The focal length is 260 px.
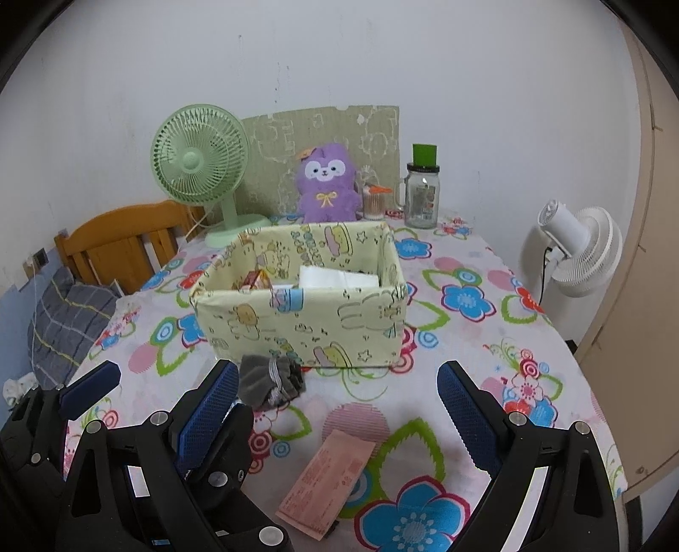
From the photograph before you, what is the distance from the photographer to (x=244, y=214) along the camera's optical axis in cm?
69.0

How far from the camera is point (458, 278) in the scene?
1.234 ft

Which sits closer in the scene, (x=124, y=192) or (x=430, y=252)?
(x=430, y=252)

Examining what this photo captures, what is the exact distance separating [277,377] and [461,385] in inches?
6.31

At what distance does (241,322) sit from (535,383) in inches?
12.01

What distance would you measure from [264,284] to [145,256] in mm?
759

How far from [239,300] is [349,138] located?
539mm

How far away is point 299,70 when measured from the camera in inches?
18.23

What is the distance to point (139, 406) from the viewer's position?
0.699ft

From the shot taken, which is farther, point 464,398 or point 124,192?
point 124,192

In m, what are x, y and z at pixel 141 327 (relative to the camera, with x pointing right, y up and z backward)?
(-0.309, -0.057, -0.326)

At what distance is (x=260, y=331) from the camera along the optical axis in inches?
8.91

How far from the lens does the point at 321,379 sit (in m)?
0.249

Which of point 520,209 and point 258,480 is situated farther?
point 520,209

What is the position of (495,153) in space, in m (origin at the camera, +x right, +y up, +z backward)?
(0.432, 0.377, -0.545)

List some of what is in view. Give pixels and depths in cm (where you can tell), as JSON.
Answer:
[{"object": "white fan", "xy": [572, 251]}, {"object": "pink paper packet", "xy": [326, 484], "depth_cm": 15.4}, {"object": "purple plush", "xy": [324, 182], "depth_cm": 52.9}, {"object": "green fan", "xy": [199, 169], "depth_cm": 40.4}, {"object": "yellow fabric box", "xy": [296, 322], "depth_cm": 21.9}, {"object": "glass jar", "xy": [421, 191]}]

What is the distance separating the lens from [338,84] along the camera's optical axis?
1.595 ft

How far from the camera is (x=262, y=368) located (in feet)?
0.728
